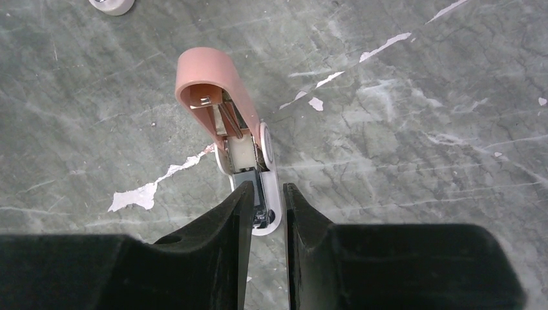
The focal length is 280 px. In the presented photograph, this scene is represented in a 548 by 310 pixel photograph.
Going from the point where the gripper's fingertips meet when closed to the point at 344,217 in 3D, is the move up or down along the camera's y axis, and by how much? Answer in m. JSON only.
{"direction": "down", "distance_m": 0.020}

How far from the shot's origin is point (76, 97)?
0.179m

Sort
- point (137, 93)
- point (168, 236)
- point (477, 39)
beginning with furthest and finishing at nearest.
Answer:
point (137, 93), point (477, 39), point (168, 236)

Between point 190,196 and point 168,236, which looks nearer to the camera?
point 168,236

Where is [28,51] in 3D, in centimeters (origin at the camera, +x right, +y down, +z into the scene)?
(-16.2, -6.6, 17.9)

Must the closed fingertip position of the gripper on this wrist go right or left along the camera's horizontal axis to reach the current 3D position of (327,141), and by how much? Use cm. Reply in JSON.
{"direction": "right", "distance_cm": 3.4}

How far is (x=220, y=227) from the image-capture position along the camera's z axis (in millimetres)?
84

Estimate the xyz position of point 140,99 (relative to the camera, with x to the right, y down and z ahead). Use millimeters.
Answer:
(-87, -34, 174)

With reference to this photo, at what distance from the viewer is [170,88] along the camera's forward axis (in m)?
0.171

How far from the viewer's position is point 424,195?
0.534ft

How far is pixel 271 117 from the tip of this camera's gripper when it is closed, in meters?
0.044

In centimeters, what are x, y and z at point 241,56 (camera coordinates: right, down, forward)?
(-2.2, -5.7, 16.5)

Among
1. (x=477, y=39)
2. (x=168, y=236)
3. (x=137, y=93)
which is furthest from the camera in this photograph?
(x=137, y=93)

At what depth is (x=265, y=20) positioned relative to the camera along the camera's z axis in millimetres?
161

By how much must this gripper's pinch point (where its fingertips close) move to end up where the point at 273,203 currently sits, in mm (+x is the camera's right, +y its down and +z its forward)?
(2, 10, 14)

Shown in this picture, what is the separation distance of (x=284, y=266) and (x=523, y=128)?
0.158 meters

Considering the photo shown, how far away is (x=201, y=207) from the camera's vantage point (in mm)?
178

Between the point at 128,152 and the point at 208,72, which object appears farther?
the point at 128,152

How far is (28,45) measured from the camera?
178 millimetres

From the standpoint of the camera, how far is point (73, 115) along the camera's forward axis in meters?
0.180

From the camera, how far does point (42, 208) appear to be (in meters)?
0.190

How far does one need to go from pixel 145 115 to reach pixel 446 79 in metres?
0.179

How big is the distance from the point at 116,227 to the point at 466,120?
0.742ft

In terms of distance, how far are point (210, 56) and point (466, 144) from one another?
146mm

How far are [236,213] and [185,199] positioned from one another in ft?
0.304

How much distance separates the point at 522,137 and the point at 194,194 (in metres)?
0.193
